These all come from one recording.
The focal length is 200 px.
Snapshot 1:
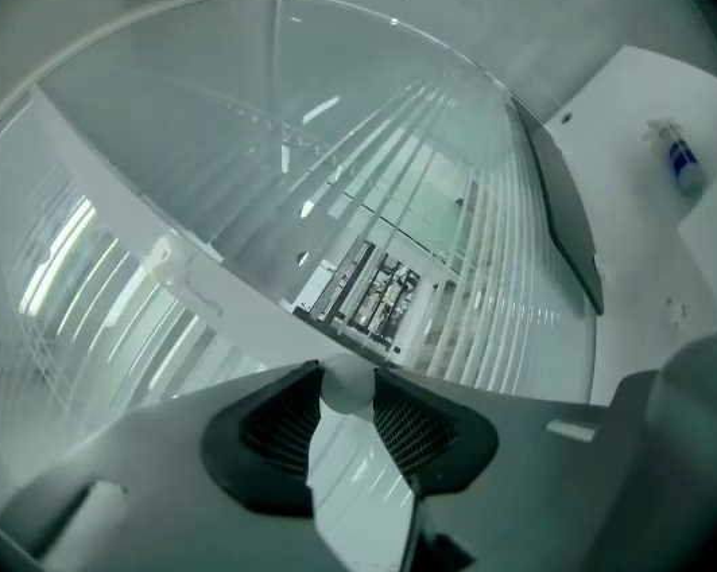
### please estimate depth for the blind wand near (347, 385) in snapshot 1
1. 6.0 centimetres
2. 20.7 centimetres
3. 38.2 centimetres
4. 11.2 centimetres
4. 11.2 centimetres

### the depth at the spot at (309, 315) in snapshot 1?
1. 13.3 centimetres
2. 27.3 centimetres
1. 13.3 centimetres

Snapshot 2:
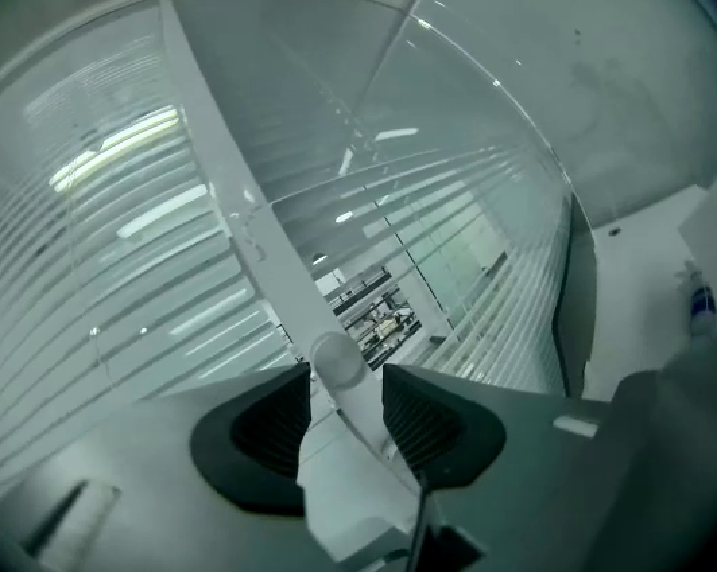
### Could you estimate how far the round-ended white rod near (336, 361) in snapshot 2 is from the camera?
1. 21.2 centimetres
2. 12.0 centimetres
2. 12.0 centimetres

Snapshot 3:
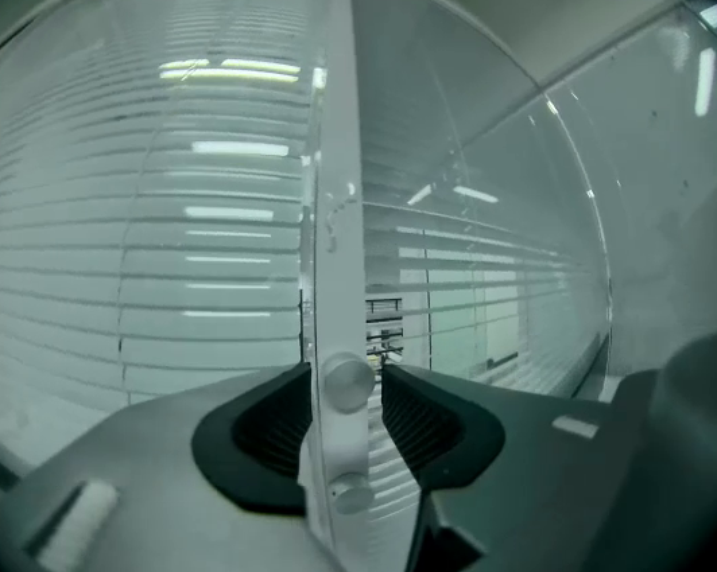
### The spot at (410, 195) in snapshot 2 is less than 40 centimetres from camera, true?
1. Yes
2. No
1. Yes

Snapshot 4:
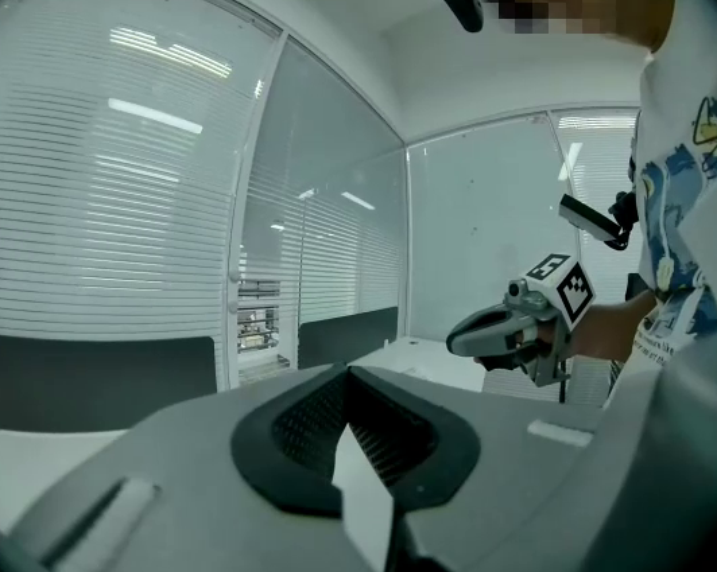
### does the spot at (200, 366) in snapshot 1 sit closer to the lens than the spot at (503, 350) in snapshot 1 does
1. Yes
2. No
1. Yes

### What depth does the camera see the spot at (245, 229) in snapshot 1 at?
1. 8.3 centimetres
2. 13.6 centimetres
2. 13.6 centimetres

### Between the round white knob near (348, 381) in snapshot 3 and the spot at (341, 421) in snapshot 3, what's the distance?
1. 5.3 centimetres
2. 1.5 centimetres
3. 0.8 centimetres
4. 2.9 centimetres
4. 2.9 centimetres

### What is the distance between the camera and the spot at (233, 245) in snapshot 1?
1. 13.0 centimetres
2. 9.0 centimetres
1. 13.0 centimetres

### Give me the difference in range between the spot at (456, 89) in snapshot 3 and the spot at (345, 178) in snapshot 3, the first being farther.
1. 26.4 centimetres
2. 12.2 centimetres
2. 12.2 centimetres

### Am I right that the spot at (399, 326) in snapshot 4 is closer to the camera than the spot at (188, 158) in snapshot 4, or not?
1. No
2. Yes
1. No

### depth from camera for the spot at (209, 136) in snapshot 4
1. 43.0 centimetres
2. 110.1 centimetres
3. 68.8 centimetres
1. 43.0 centimetres

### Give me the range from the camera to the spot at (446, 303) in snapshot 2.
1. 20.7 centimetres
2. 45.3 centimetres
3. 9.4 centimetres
1. 20.7 centimetres

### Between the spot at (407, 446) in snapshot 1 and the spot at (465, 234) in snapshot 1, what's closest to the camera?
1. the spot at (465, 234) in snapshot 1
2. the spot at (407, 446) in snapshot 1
2. the spot at (407, 446) in snapshot 1

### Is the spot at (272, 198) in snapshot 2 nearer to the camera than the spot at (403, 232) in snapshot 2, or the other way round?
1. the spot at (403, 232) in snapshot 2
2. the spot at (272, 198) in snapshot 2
2. the spot at (272, 198) in snapshot 2

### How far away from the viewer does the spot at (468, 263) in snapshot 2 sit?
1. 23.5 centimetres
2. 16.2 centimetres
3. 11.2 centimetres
1. 23.5 centimetres

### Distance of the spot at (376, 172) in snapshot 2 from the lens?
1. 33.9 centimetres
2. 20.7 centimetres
2. 20.7 centimetres

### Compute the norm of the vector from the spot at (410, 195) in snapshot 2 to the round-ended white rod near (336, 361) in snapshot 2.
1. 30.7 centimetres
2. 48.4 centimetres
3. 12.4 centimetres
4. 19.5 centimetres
4. 19.5 centimetres

